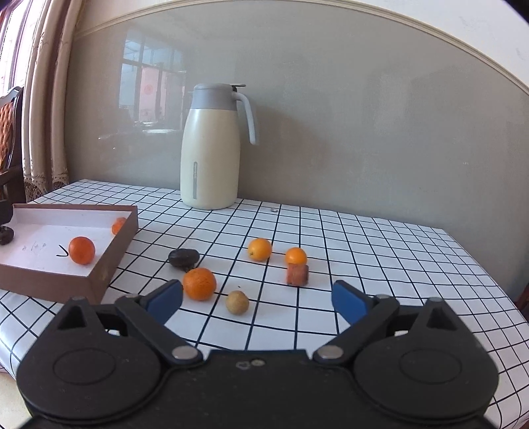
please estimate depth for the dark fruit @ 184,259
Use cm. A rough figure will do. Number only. 31
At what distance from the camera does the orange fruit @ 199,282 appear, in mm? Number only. 260
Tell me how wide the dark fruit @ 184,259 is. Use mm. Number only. 38
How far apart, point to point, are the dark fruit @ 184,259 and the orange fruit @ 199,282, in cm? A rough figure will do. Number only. 6
